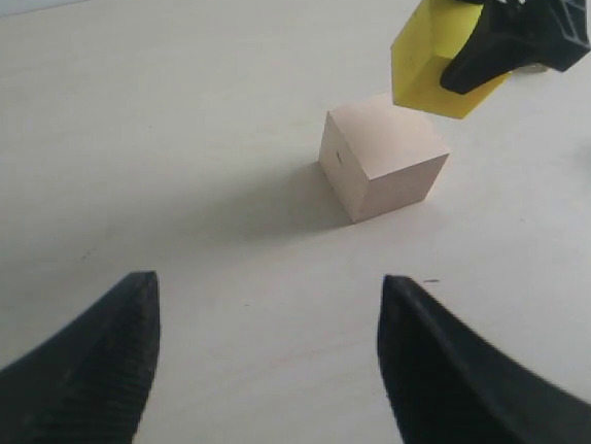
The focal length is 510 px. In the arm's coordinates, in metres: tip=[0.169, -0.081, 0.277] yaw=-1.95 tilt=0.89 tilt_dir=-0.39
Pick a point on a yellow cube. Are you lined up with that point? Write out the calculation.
Yellow cube: pixel (440, 26)
Where the gripper would land if lowered straight down: (262, 426)
Gap right in the picture ≈ 0.109 m
Gap up in the picture ≈ 0.217 m
Picture right, in the arm's axes = (cos(yaw), sin(yaw)) = (cos(-1.95), sin(-1.95)) = (-0.370, -0.929)
Picture up, in the arm's axes = (-sin(yaw), cos(yaw)) = (0.929, -0.370)
Move = gap right · picture right + gap up · picture up = 0.109 · (-0.370, -0.929) + 0.217 · (0.929, -0.370) = (0.161, -0.182) m
Target = tip + move = (0.169, -0.081) + (0.161, -0.182) = (0.330, -0.263) m
Length of the move = √(0.161² + (-0.182)²) = 0.243 m
Lined up (within 0.02 m)? 0.243 ≥ 0.02, so no
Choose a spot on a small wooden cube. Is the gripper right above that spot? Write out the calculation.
Small wooden cube: pixel (382, 152)
Where the gripper would land if lowered straight down: (262, 426)
Gap right in the picture ≈ 0.098 m
Gap up in the picture ≈ 0.200 m
Picture right, in the arm's axes = (cos(yaw), sin(yaw)) = (cos(-1.95), sin(-1.95)) = (-0.370, -0.929)
Picture up, in the arm's axes = (-sin(yaw), cos(yaw)) = (0.929, -0.370)
Move = gap right · picture right + gap up · picture up = 0.098 · (-0.370, -0.929) + 0.200 · (0.929, -0.370) = (0.150, -0.165) m
Target = tip + move = (0.169, -0.081) + (0.150, -0.165) = (0.319, -0.246) m
Length of the move = √(0.150² + (-0.165)²) = 0.223 m
Lined up (within 0.02 m)? 0.223 ≥ 0.02, so no
